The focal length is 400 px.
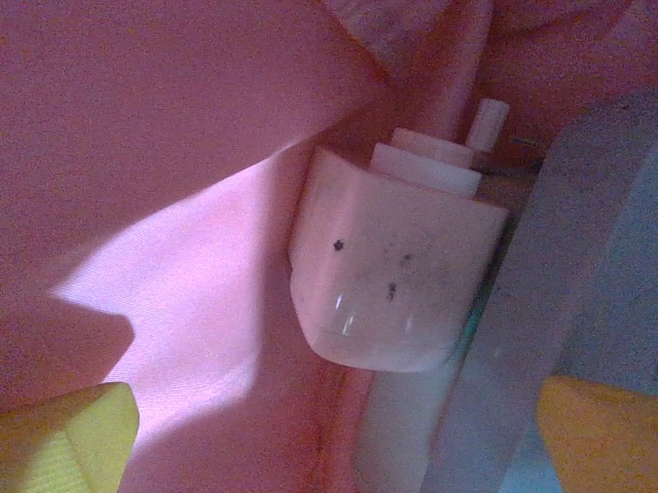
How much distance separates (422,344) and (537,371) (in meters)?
0.03

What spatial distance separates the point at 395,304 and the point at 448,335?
0.063ft

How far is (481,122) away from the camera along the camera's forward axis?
0.10m

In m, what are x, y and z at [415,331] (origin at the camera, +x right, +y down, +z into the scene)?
(0.021, 0.021, 0.101)

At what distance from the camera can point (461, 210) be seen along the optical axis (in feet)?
0.31

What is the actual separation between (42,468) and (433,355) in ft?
0.28

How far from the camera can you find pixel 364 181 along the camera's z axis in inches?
3.53

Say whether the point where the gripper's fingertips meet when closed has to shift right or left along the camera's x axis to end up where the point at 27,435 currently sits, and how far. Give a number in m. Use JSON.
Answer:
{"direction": "left", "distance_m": 0.053}

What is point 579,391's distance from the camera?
8.0 cm

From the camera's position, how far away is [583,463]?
0.08m

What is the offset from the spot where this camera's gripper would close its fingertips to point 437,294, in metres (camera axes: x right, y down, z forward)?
(0.025, -0.024, 0.006)

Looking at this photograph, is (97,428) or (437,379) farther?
(437,379)

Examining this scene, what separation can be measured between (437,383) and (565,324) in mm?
41

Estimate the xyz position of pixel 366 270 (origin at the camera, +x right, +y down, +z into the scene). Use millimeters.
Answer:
(8, 6, 94)

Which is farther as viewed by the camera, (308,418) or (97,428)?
(308,418)

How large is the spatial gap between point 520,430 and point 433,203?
0.06 m

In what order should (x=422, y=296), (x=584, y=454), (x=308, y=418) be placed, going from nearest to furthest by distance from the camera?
1. (x=584, y=454)
2. (x=422, y=296)
3. (x=308, y=418)

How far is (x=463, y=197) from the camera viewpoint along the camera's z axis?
9.4cm

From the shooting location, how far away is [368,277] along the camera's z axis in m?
0.10

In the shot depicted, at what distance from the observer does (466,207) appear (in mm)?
94

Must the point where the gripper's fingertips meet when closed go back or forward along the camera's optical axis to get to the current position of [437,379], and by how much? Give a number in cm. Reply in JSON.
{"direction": "forward", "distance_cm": 2.1}

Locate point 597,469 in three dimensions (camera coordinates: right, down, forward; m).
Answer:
(0.050, 0.042, 0.074)

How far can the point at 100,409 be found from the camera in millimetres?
81

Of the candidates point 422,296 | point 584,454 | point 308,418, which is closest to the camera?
point 584,454

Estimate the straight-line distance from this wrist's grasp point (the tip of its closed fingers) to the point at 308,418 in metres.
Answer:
0.06
